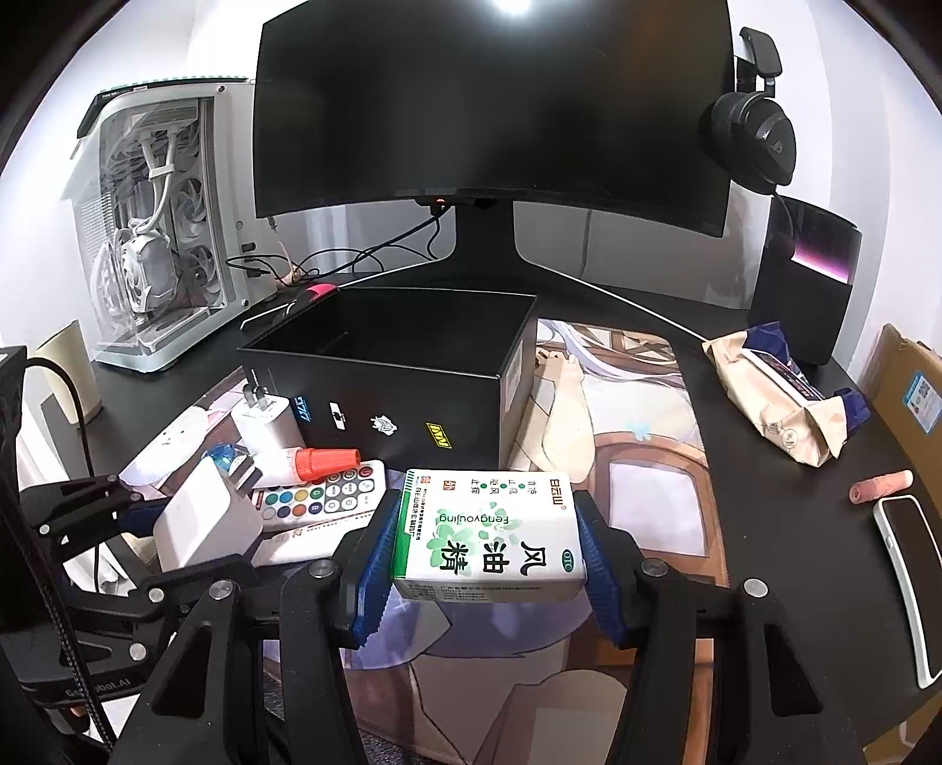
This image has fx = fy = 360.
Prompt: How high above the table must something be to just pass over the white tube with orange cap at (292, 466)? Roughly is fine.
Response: 24 mm

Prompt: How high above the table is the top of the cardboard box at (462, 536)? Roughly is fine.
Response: 66 mm

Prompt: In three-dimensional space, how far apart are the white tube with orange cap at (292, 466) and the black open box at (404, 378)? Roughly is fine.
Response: 84 mm

